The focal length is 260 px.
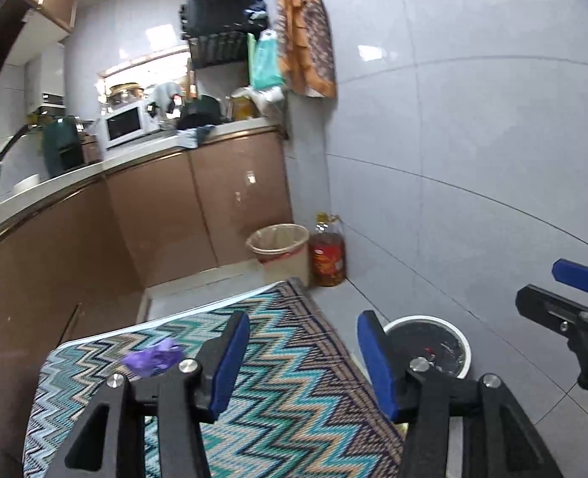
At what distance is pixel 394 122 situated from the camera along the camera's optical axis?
64.6cm

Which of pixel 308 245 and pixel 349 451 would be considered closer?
pixel 349 451

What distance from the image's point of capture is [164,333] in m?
0.392

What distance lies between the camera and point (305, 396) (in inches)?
10.70

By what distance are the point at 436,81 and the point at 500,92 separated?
6.82 inches

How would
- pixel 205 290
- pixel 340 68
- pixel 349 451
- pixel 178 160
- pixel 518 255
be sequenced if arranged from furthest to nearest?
1. pixel 205 290
2. pixel 178 160
3. pixel 340 68
4. pixel 518 255
5. pixel 349 451

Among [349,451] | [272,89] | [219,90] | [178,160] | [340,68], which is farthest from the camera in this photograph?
[219,90]

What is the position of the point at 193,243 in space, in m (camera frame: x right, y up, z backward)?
(-0.518, -0.022, -1.266)

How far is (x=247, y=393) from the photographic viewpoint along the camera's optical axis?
285mm

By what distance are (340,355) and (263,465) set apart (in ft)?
0.588

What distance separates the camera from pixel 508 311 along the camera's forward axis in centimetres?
41.6

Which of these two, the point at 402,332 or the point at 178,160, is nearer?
the point at 402,332

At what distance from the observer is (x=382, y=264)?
931mm

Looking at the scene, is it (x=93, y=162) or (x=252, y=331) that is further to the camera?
(x=93, y=162)

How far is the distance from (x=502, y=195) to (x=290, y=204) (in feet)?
3.519

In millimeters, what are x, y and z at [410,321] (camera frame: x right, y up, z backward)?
(306, -217, -612)

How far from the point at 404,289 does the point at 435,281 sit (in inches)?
6.86

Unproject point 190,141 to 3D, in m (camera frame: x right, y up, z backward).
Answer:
(-0.471, 0.443, -1.051)

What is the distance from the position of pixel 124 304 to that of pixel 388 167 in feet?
3.834

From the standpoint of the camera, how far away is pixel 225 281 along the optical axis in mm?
1377

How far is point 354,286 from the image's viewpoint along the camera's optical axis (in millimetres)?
1215

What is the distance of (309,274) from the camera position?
1.210 m

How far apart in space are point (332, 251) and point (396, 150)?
0.587m
